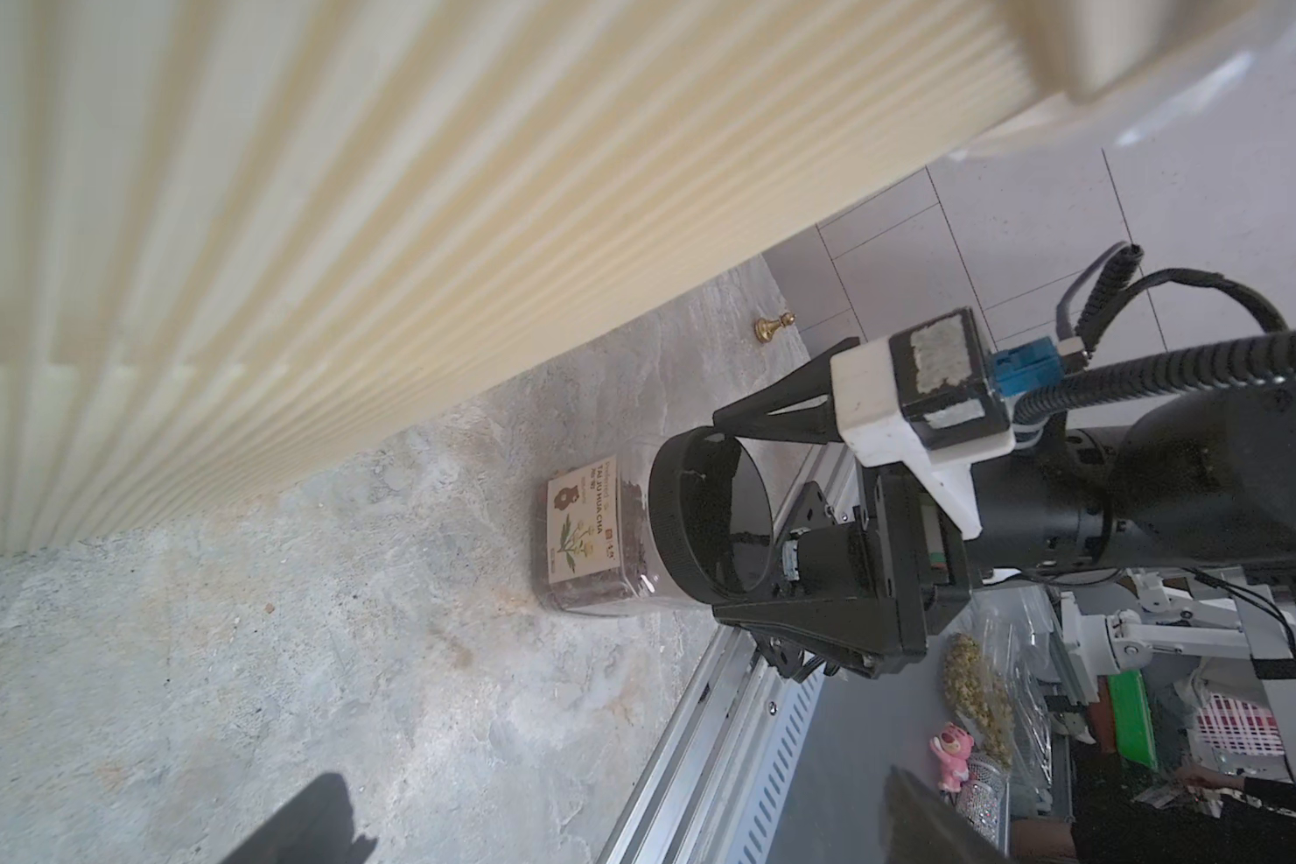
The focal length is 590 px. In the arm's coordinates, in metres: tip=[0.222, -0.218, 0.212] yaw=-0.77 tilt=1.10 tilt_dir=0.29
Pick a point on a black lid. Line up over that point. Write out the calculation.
Black lid: at (693, 472)
Going straight down, the gripper lands at: (258, 759)
Gap right in the picture ≈ 0.147 m
Gap up in the picture ≈ 0.123 m
Picture right, in the arm's axes = (cos(yaw), sin(yaw)) = (cos(-0.77), sin(-0.77)) = (0.718, -0.696)
Picture up, in the arm's axes = (-sin(yaw), cos(yaw)) = (0.696, 0.718)
Move = gap right × picture right + gap up × picture up = 0.147 × (0.718, -0.696) + 0.123 × (0.696, 0.718) = (0.191, -0.014) m
New position = tip + move = (0.222, -0.218) + (0.191, -0.014) = (0.413, -0.232) m
Distance to move = √(0.191² + (-0.014)²) = 0.192 m
Already lined up (within 0.02 m)? 0.192 ≥ 0.02, so no
